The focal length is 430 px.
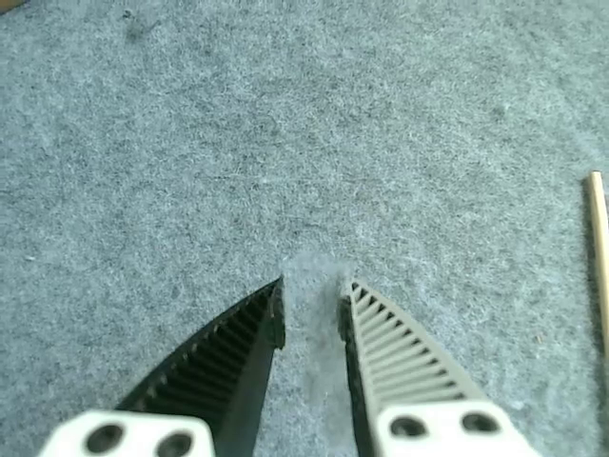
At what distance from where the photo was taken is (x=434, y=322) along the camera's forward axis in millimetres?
178

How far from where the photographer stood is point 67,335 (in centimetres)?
18.0

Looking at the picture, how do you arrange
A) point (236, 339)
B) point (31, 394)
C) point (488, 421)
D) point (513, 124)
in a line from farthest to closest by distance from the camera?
point (513, 124) → point (31, 394) → point (236, 339) → point (488, 421)

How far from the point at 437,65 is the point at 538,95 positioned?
0.157ft

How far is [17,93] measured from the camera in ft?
0.664

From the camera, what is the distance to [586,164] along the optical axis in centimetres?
19.1

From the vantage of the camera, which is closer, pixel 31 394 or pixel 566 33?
pixel 31 394

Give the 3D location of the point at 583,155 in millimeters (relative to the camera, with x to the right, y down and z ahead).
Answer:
(125, -33, 192)

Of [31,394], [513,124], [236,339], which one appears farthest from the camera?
[513,124]

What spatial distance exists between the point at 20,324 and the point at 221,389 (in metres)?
0.136

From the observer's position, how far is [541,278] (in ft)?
0.594

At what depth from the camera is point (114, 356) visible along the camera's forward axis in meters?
0.179

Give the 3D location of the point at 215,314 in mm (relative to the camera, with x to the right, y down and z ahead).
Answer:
(-37, 36, 183)

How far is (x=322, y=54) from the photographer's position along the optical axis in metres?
0.205

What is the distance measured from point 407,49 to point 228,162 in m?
0.100

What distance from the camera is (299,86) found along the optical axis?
0.202 metres

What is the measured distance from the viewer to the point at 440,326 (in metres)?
0.178

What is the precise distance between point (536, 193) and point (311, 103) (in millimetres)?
108

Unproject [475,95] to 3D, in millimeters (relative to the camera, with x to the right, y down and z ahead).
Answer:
(79, -62, 199)

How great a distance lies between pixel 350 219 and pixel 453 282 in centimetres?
5.1

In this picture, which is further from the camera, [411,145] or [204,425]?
[411,145]

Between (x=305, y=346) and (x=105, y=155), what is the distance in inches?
4.87
